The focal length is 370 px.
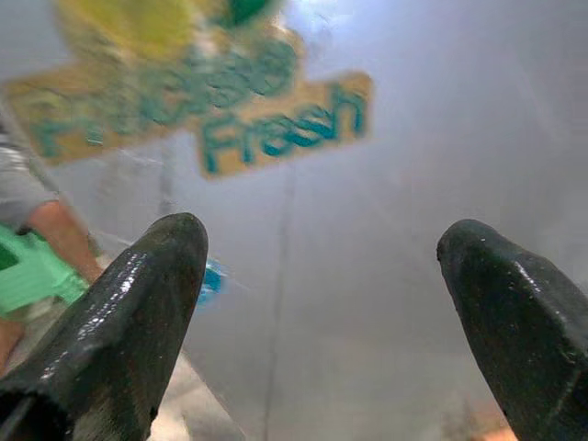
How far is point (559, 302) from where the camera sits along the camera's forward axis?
63mm

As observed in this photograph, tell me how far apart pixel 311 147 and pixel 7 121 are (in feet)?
0.611

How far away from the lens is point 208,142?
0.782ft

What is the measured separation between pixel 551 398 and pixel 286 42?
0.655ft

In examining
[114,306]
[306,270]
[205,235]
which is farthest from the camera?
[306,270]

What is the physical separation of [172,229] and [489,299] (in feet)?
0.235

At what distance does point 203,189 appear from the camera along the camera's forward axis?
257 mm

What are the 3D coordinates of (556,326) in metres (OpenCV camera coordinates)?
(0.043, 0.018, 0.060)

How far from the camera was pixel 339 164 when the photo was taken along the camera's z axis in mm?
254

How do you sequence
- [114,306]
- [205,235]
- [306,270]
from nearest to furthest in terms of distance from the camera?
[114,306] → [205,235] → [306,270]

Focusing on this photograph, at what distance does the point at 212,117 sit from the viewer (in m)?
0.230

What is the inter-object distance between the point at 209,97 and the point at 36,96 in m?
0.100

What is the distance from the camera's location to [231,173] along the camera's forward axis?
25.2 cm

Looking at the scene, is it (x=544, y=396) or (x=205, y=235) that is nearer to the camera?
(x=544, y=396)

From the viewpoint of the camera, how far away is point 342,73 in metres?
0.220

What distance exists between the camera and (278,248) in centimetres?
29.1

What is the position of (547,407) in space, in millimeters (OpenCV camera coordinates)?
(43, 32, 63)

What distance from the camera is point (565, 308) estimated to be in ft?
0.204

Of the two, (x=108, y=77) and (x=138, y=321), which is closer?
(x=138, y=321)

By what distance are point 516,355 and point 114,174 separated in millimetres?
245

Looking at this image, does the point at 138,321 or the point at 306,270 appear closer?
the point at 138,321

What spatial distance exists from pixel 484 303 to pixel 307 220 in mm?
201

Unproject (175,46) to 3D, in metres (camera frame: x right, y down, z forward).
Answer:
(-0.066, -0.095, 0.206)
